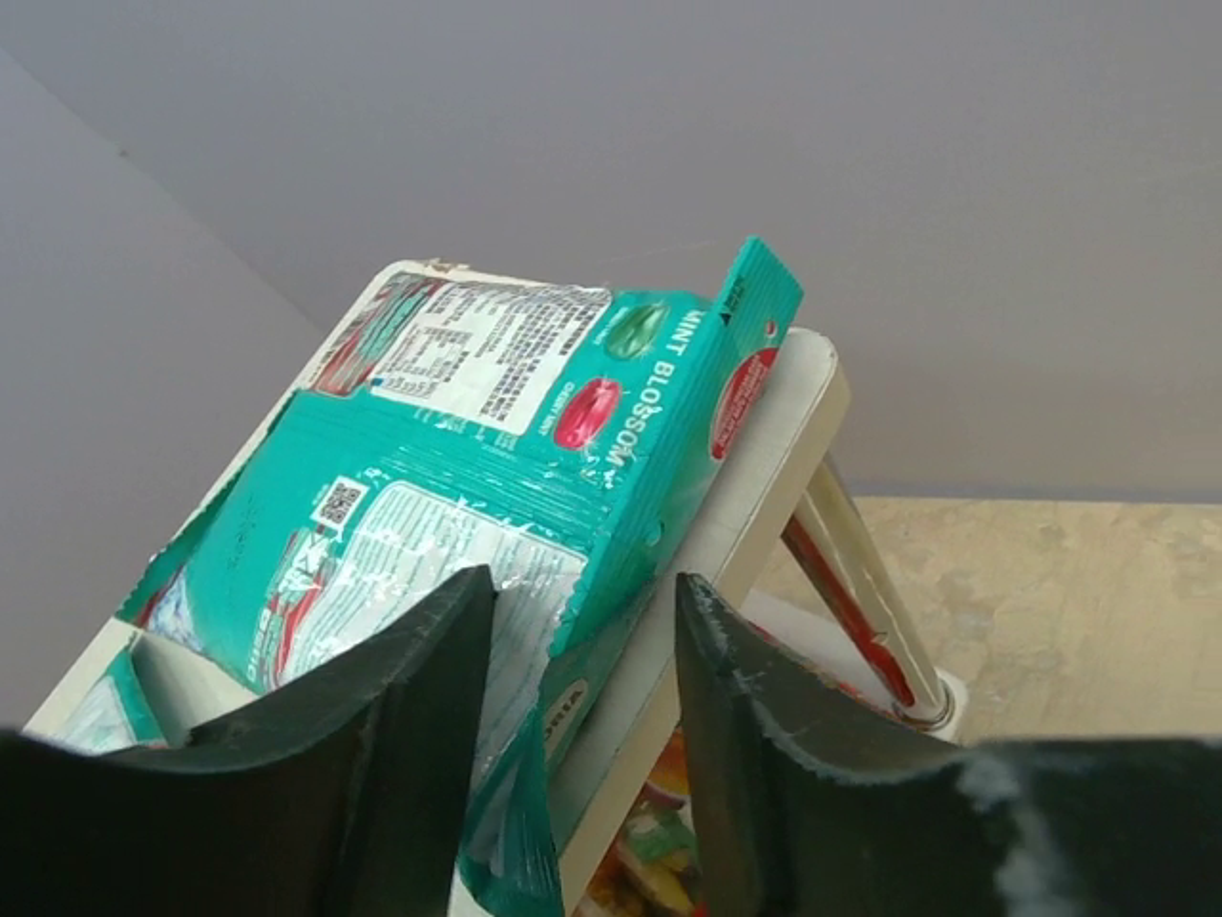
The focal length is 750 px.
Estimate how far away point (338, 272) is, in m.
0.493
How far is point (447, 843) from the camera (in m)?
0.101
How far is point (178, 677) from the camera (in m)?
0.215
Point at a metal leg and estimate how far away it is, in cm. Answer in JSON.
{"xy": [829, 543], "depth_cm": 22.4}
